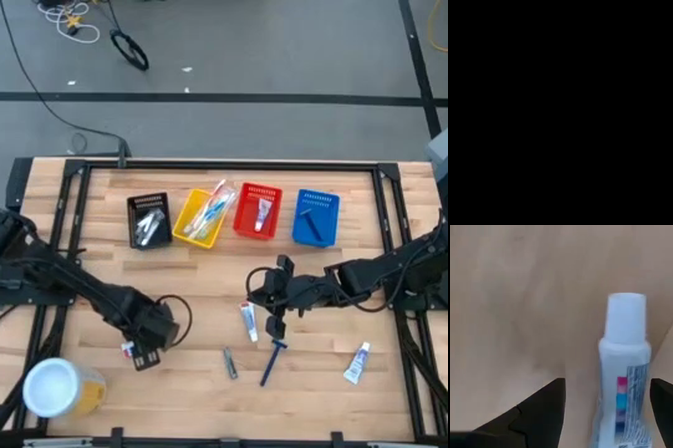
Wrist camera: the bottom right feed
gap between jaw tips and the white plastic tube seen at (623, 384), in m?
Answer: 0.014 m
